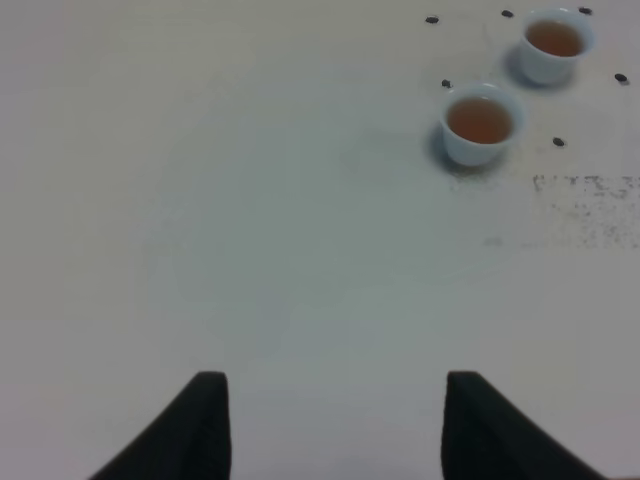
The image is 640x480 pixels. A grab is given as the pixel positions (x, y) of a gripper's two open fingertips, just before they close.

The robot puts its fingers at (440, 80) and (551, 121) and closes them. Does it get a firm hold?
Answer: No

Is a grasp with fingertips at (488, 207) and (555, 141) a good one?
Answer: No

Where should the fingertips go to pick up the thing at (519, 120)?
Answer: [[417, 129], [530, 161]]

